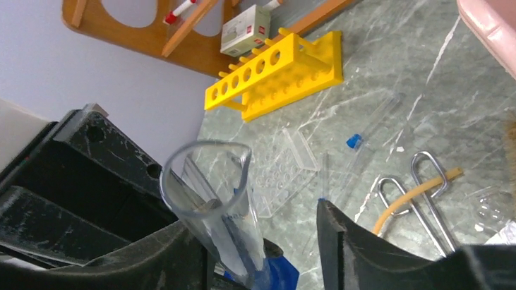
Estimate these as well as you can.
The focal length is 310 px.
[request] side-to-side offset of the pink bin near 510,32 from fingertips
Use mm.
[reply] right: 122 millimetres
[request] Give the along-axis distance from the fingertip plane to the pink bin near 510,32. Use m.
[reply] 0.070 metres
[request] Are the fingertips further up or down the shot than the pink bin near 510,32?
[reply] down
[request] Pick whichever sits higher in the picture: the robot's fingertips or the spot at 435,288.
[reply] the robot's fingertips
